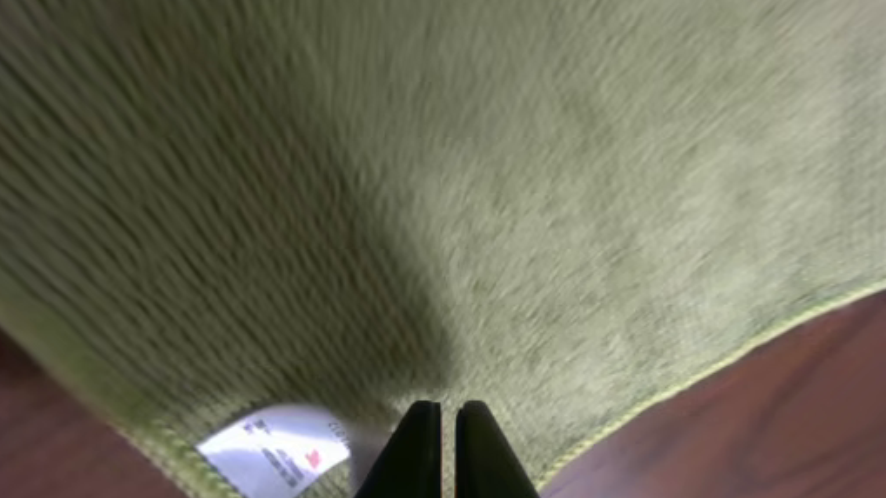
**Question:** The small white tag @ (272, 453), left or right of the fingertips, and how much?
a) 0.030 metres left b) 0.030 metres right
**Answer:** a

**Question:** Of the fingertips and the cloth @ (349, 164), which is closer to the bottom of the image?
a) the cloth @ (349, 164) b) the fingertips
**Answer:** b

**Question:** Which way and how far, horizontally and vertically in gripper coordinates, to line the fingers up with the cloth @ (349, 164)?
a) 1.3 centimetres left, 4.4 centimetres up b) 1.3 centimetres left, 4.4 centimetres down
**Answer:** a

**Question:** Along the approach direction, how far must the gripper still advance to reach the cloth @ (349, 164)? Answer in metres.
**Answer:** 0.008 metres

